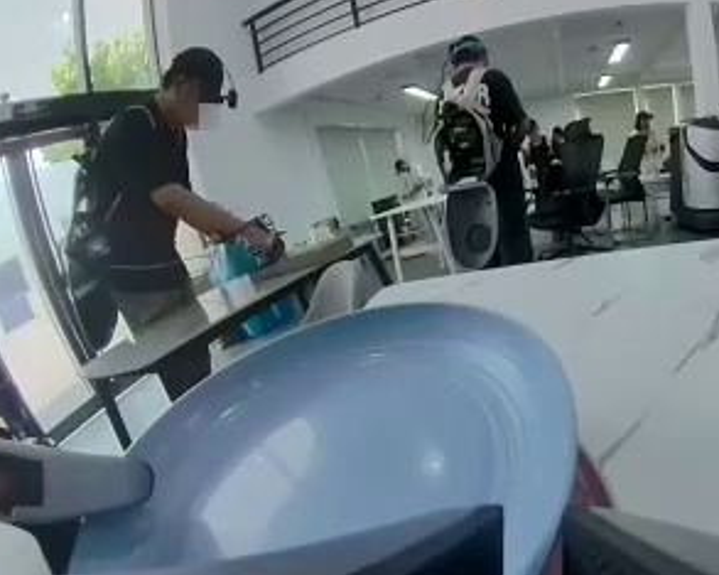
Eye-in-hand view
Q: How far apart, point to point, are the spot at <256, 89> and the plate near <352, 436>?
A: 19.1 feet
Q: How far apart, point to point, are the spot at <342, 210> and the spot at <489, 97>?
A: 16.2 feet
Q: How far apart, point to point, are the spot at <364, 330> and the spot at <705, 23>?
A: 15.0 feet
